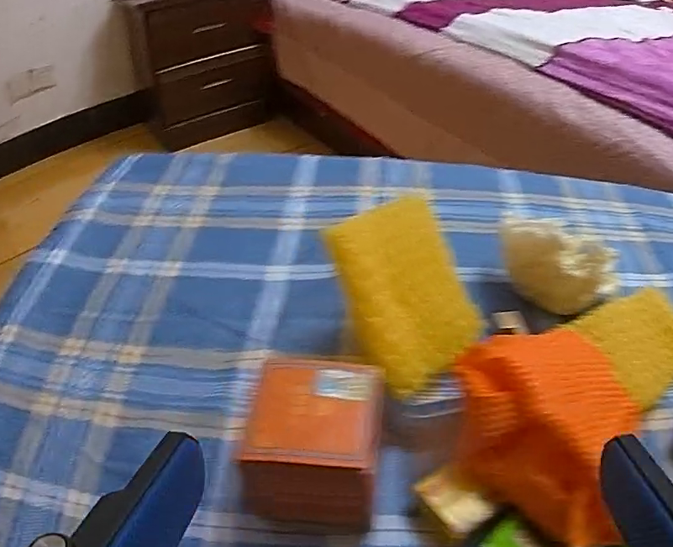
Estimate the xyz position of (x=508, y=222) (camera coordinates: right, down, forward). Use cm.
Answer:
(9.3, -2.9, 27.0)

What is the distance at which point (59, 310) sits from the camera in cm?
27.6

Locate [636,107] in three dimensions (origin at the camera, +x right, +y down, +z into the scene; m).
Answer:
(0.495, -0.288, 0.733)

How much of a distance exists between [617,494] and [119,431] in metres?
0.21

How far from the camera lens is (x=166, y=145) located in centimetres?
162.6

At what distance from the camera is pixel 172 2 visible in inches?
53.12

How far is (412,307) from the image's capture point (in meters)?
0.22

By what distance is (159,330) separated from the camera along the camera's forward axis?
0.872ft

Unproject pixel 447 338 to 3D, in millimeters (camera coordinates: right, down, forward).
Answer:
(51, 30, 233)

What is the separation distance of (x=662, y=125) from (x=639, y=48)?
0.38 meters

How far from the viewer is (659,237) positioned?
324mm

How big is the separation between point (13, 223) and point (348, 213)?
1481 mm

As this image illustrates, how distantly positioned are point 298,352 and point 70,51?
179.0 cm

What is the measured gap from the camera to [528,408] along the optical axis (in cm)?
16.4

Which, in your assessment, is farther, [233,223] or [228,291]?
[233,223]

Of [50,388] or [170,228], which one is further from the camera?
[170,228]

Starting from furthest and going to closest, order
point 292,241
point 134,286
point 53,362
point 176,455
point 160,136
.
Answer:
point 160,136
point 292,241
point 134,286
point 53,362
point 176,455

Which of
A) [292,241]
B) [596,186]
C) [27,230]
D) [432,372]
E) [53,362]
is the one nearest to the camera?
[432,372]

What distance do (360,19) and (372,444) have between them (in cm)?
128.3

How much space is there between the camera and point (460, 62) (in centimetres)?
97.0

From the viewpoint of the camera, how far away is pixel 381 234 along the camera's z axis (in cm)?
21.8

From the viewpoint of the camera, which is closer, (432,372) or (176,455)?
(176,455)

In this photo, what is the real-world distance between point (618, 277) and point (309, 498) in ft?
0.79
